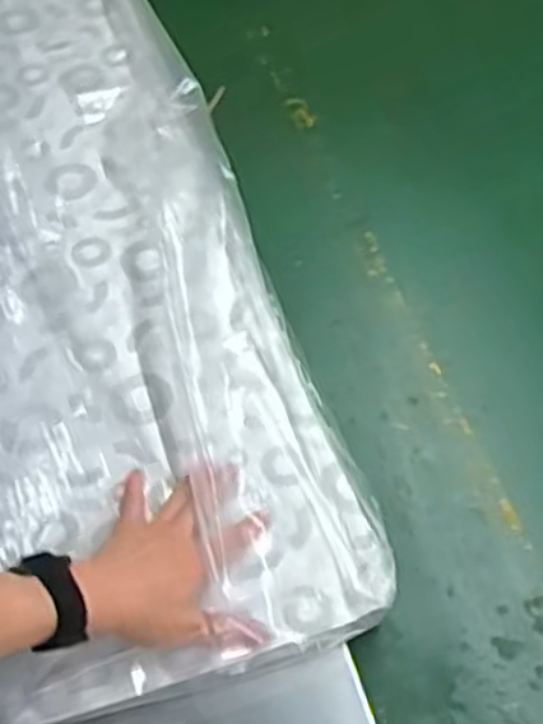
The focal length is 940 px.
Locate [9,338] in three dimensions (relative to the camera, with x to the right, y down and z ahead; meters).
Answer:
(-0.216, -0.018, 0.782)

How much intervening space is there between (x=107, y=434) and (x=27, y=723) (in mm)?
220

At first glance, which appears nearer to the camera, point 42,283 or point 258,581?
point 258,581

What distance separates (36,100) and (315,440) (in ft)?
1.587

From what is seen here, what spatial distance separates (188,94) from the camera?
91.5 centimetres

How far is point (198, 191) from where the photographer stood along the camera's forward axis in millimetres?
849

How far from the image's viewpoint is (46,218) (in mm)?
866

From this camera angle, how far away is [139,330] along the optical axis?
2.575 feet

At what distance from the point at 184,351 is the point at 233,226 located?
5.48 inches

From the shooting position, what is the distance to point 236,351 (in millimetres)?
764

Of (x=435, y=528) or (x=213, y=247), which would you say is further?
(x=213, y=247)

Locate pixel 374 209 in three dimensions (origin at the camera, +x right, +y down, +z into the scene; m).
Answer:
(0.100, -0.147, 0.932)

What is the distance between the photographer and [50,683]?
59.2cm

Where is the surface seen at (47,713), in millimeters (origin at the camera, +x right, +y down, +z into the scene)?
(-144, 226, 593)

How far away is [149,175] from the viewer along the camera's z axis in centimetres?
87.6

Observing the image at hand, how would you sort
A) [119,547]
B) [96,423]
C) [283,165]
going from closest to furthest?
[119,547], [96,423], [283,165]

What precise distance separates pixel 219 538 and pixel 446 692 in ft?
0.636

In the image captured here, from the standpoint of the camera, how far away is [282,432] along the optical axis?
727 mm

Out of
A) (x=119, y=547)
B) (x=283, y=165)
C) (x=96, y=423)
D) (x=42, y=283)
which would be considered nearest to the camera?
(x=119, y=547)

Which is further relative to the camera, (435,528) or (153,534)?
(435,528)

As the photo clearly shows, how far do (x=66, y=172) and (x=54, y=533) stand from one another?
38.4 centimetres

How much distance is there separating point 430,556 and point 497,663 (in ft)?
0.305

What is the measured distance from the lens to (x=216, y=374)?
743 mm
